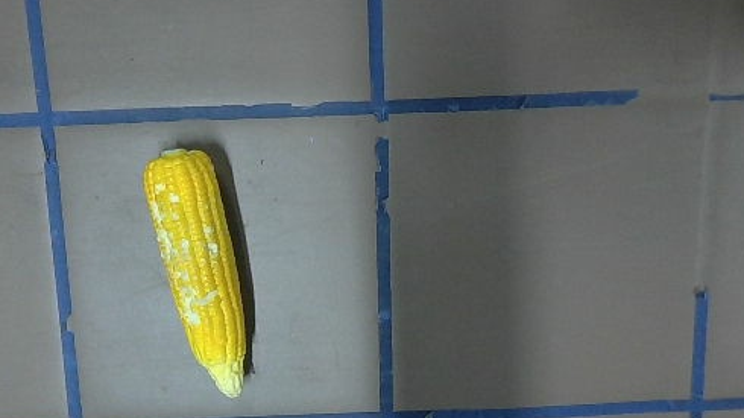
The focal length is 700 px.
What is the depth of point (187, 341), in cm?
53.2
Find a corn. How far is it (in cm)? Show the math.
Position in the image: (181, 178)
Edge pixels: (172, 151), (230, 397)
Size in pixels = sqrt((230 - 172)^2 + (397 - 151)^2) = 253 px
Real size ≈ 18.2 cm
Depth = focal length * real size / size in pixels = 700 * 18.2 / 253 = 50.4 cm
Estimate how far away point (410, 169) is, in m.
0.509
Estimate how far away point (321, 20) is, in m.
0.489
